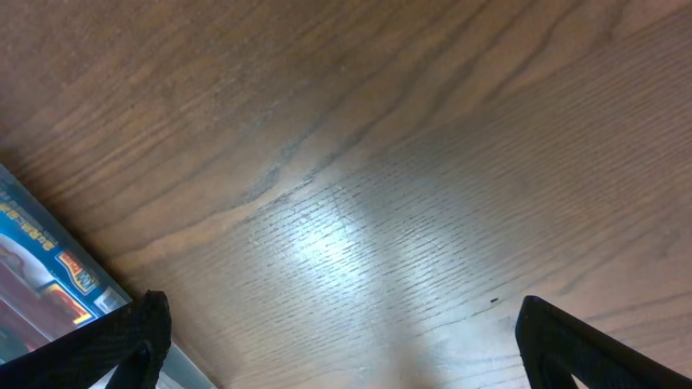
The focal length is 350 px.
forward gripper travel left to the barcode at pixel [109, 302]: 0.13 m.
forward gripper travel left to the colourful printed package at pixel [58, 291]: 0.12 m.
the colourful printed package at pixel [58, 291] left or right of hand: Left.
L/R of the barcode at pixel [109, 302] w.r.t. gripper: Left.
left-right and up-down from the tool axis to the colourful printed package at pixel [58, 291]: Left: 0.20 m, then down: 0.09 m.
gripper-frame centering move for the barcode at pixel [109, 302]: Left: 0.17 m, then down: 0.11 m.
